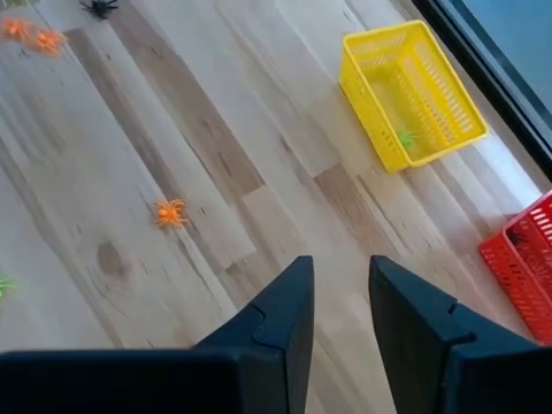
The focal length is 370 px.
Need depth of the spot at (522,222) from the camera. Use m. 0.412 meters
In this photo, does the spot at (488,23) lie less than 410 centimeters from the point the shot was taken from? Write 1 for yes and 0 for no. 1
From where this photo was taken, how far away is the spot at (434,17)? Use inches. 18.8 inches
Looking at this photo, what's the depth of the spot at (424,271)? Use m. 0.375 meters
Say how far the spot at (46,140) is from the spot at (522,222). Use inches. 19.7 inches
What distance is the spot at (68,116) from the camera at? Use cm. 35.6 centimeters
